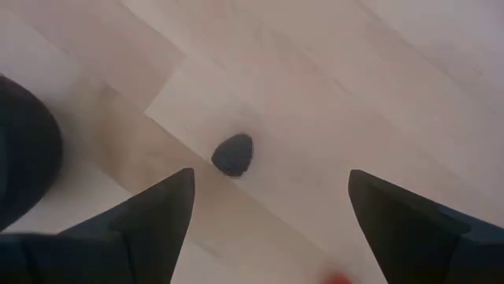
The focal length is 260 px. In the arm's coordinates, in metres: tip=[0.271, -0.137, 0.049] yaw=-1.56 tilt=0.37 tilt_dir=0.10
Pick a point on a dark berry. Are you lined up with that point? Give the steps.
Dark berry: at (233, 154)
Spot straight below the gripper: (270, 170)
Offset right in the image ≈ -0.023 m
Offset up in the image ≈ 0.011 m
Image right, in the arm's axes = (cos(yaw), sin(yaw)) = (cos(-1.56), sin(-1.56)) = (0.011, -1.000)
Image up, in the arm's axes = (-sin(yaw), cos(yaw)) = (1.000, 0.011)
Move = offset right × image right + offset up × image up = -0.023 × (0.011, -1.000) + 0.011 × (1.000, 0.011) = (0.011, 0.023) m
Target = tip + move = (0.271, -0.137) + (0.011, 0.023) = (0.282, -0.114) m
Distance to move = √(0.011² + 0.023²) = 0.025 m
Lined up (within 0.02 m)? 0.025 ≥ 0.02, so no
